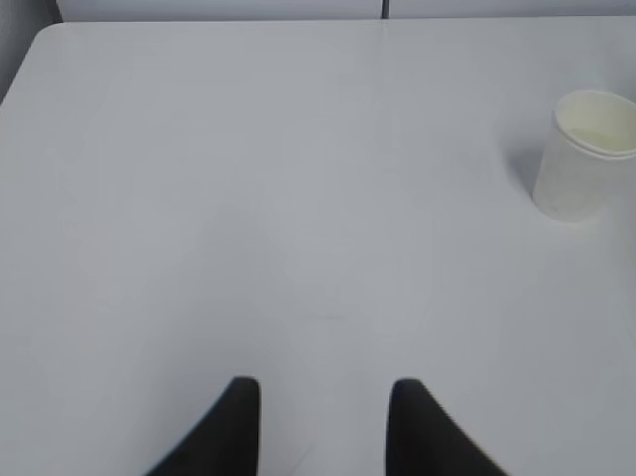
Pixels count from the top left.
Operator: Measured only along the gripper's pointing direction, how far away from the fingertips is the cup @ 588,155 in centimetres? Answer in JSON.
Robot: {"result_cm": 30.1}
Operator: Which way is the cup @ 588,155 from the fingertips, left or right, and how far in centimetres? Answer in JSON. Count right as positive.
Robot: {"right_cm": 18.7}
